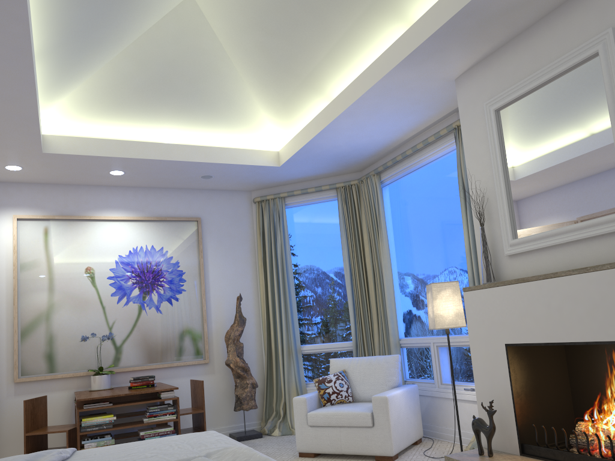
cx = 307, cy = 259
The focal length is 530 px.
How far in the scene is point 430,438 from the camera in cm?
435

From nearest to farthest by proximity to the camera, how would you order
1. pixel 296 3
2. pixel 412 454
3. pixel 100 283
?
pixel 296 3, pixel 412 454, pixel 100 283

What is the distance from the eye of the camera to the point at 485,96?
3249 millimetres

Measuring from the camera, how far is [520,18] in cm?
284

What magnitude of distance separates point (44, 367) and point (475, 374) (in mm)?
3608

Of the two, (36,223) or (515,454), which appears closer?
(515,454)

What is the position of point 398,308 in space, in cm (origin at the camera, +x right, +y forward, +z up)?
(85, 494, -46)

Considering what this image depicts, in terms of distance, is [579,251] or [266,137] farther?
[266,137]

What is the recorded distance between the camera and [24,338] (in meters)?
4.61

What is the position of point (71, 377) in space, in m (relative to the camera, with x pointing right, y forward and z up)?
(-2.09, 4.72, -1.06)

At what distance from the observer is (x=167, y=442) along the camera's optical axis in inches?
91.2

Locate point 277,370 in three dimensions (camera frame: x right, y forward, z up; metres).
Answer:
(-0.31, 5.36, -1.13)

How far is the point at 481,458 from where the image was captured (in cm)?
292

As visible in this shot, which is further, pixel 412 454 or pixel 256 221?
pixel 256 221

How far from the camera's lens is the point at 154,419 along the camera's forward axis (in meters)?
4.12

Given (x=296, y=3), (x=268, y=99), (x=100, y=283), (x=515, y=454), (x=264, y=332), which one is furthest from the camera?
(x=264, y=332)

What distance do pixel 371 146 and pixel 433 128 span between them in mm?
576

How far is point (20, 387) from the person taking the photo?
4.55 m

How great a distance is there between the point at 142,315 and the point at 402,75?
3.22 m

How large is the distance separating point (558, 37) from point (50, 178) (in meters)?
4.15

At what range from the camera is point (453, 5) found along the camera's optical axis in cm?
276

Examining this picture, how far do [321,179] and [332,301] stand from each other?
1.26 m

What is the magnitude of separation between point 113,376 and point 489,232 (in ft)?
11.6
